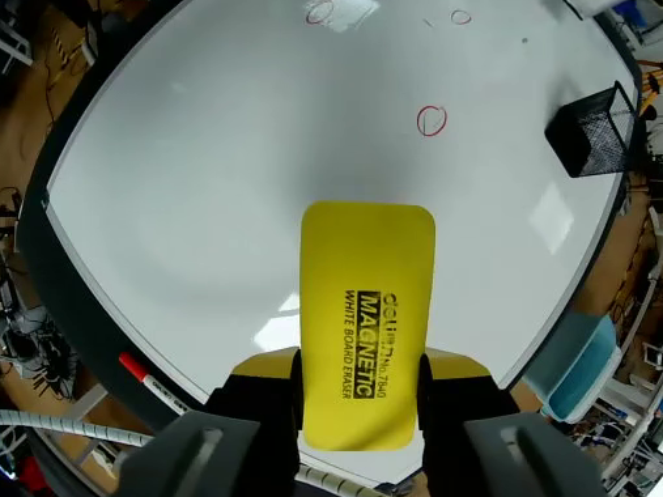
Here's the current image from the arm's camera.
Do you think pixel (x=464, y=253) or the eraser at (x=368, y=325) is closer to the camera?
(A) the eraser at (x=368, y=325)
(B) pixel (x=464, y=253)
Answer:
A
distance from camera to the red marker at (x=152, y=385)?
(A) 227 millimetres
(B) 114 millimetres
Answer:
A
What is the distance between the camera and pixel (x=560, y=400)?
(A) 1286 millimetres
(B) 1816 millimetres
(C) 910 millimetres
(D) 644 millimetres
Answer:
C
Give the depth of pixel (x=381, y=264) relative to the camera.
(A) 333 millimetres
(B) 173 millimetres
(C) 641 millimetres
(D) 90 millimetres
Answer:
D
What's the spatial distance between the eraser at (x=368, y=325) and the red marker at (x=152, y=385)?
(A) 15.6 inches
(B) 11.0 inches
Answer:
B
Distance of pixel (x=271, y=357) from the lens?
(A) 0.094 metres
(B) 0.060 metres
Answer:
A
